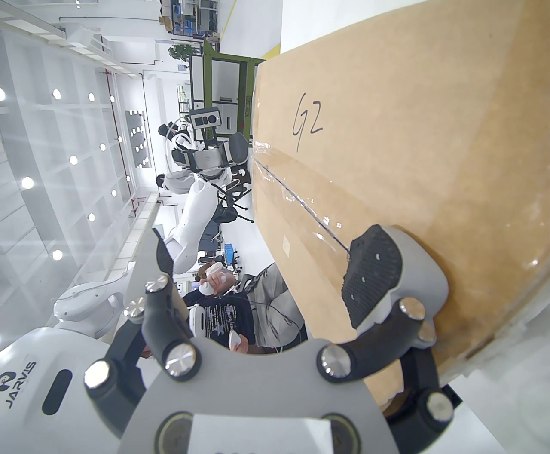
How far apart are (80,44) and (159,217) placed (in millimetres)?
4259

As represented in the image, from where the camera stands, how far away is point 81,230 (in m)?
4.41

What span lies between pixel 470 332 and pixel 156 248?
0.417 feet

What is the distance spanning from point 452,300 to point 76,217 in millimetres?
6088

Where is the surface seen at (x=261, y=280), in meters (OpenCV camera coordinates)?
(-0.052, 0.307, 1.052)

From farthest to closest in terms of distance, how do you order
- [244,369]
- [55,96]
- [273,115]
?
[55,96] → [273,115] → [244,369]

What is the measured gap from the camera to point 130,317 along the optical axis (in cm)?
7.0

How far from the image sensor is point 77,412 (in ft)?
0.89

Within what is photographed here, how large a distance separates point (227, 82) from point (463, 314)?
1896 mm

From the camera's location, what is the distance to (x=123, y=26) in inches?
159.80

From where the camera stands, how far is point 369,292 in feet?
0.25

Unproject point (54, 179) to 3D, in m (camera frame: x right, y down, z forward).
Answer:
(-4.388, -0.843, 3.829)

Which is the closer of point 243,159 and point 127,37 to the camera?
point 243,159

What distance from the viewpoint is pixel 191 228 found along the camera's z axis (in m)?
0.61

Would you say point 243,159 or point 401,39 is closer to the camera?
point 401,39

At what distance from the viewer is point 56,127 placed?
388.1 cm

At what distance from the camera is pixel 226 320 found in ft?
3.30

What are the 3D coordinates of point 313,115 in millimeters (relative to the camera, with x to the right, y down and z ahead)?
(30, -75, 143)

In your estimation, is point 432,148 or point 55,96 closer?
point 432,148

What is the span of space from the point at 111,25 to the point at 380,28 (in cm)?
680.8

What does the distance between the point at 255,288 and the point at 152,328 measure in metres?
1.07

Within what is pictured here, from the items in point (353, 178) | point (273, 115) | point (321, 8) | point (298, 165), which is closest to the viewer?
point (353, 178)

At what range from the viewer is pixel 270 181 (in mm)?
253
